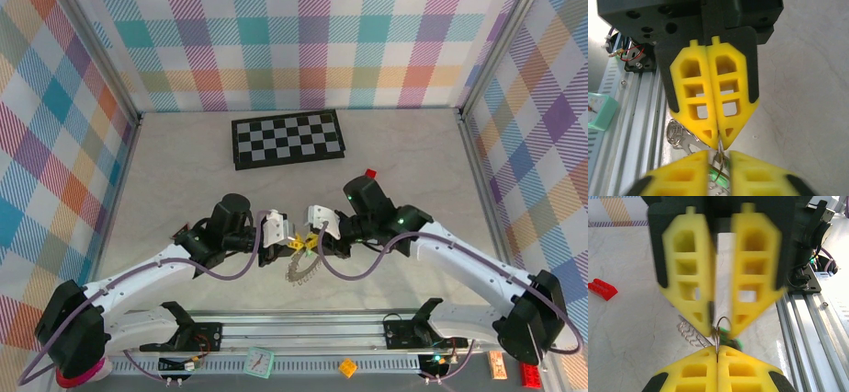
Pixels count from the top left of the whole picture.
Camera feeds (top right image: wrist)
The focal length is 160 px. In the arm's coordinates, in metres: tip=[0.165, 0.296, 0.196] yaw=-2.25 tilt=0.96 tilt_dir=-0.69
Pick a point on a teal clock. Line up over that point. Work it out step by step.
Teal clock: at (597, 110)
Where the gripper would land: (717, 176)
Offset right in the picture ≈ -0.211 m
Offset up in the picture ≈ 0.104 m
Picture right, in the arm's axes = (cos(yaw), sin(yaw)) = (cos(-2.25), sin(-2.25)) = (-0.628, -0.778)
Picture up, in the arm's axes = (-sin(yaw), cos(yaw)) = (0.778, -0.628)
Move = offset right * picture right + offset up * picture up = -0.211 * (-0.628, -0.778) + 0.104 * (0.778, -0.628) = (0.213, 0.099) m
Goal = tip + move = (0.165, 0.296) + (0.213, 0.099) = (0.378, 0.395) m
Distance to move = sqrt(0.213^2 + 0.099^2) = 0.235 m
Already lined up (within 0.02 m)? 0.235 >= 0.02, so no
